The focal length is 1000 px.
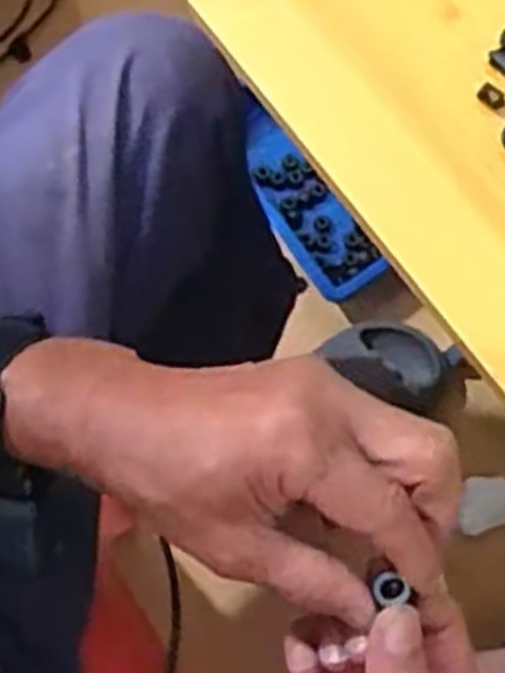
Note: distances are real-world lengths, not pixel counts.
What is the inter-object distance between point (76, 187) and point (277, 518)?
0.799ft

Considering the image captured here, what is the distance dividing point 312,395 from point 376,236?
0.541 ft

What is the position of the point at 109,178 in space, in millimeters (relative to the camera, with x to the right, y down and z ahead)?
(-77, -85, 533)

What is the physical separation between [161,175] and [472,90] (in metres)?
0.175

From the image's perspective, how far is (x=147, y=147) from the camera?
533mm

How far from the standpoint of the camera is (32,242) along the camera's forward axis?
0.537m

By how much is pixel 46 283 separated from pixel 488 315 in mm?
235

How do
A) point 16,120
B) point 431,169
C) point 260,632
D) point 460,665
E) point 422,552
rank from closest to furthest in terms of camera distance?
point 422,552
point 460,665
point 431,169
point 16,120
point 260,632

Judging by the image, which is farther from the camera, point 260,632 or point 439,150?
point 260,632

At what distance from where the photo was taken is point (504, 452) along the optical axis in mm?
937

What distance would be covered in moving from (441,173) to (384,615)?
226 mm

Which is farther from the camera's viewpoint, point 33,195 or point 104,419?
point 33,195

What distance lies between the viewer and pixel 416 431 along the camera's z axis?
361 mm

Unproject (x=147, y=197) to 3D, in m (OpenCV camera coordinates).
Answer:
(-0.058, -0.077, 0.552)

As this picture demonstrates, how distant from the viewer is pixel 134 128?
0.525m

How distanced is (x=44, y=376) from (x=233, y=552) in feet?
0.327

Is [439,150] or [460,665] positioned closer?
[460,665]

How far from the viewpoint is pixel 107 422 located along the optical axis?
373 millimetres

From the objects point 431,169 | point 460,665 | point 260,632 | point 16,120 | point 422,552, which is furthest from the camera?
point 260,632

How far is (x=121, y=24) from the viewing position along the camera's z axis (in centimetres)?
54.4

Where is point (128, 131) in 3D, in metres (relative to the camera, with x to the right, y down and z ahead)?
(-0.066, -0.109, 0.525)

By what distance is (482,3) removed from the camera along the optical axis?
1.640 ft

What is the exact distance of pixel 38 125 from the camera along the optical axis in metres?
0.535
